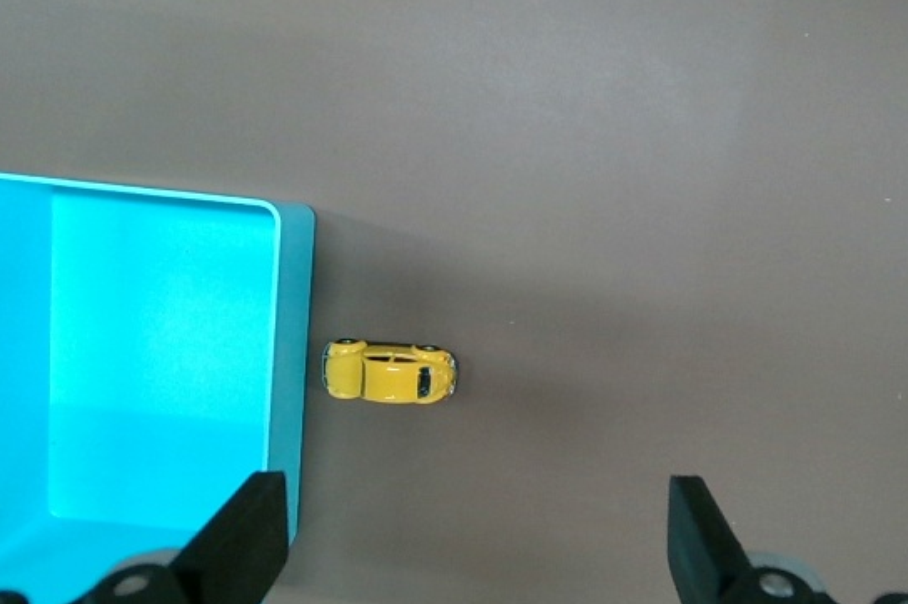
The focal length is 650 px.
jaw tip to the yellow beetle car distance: 378 mm
